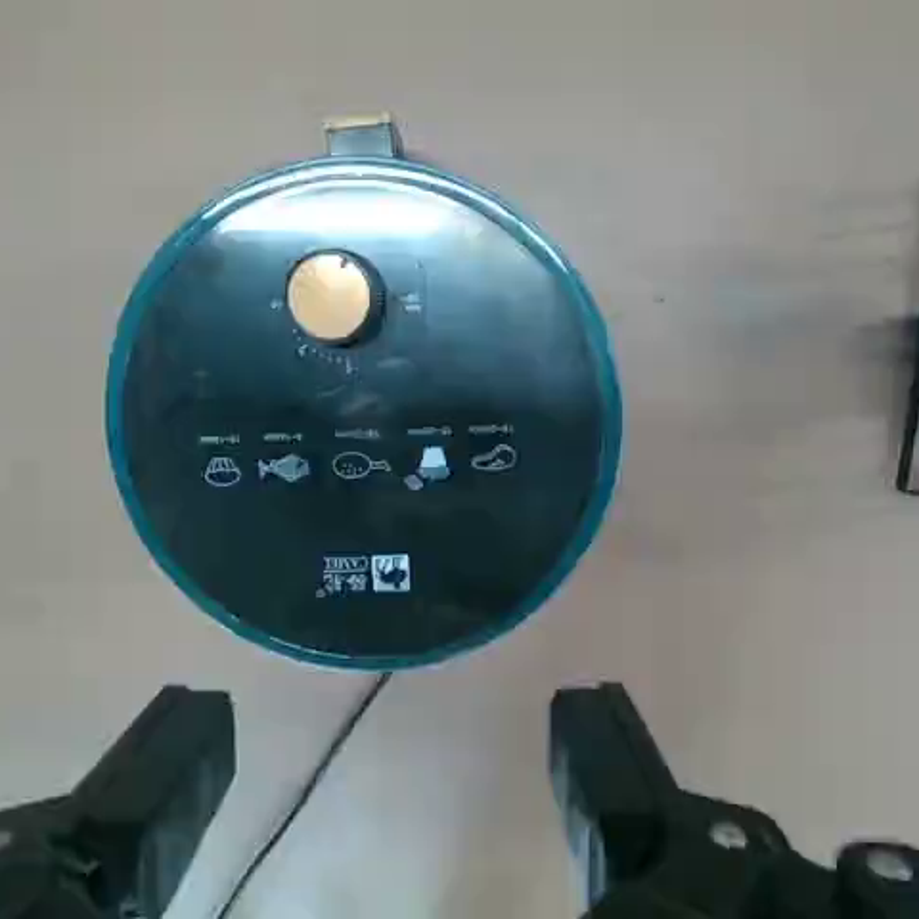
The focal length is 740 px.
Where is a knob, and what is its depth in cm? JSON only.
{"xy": [334, 293], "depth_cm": 26.6}
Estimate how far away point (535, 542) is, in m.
0.30
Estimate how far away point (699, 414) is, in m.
0.55
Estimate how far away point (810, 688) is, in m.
0.59
